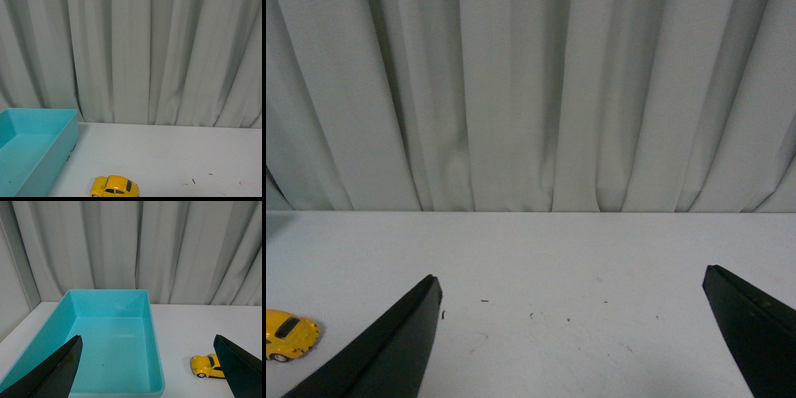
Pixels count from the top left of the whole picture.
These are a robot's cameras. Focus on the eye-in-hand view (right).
> Please tell me the depth of the yellow beetle toy at (290,334) as seen from the camera. Give it in millimeters.
Somewhere near 343 mm.
> How far sideways must you move the gripper to be aligned with the yellow beetle toy at (290,334) (millimeters)?
Close to 262 mm left.
